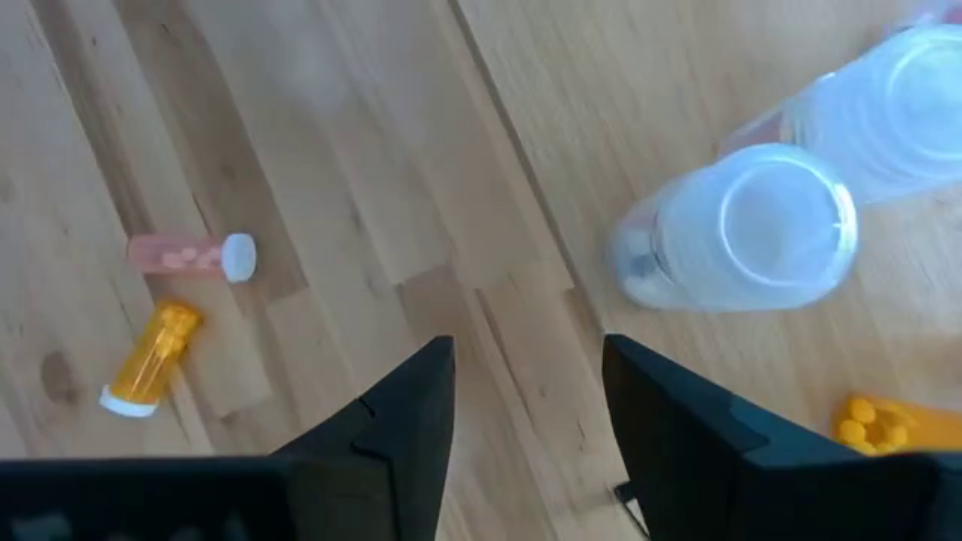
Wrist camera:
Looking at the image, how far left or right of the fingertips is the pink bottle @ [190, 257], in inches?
left 7 in
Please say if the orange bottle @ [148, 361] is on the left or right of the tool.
left
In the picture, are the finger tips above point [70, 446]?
yes
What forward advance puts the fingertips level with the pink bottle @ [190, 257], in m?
0.17 m
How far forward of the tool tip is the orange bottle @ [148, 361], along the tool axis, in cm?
14 cm
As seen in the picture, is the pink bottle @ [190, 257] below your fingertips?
no
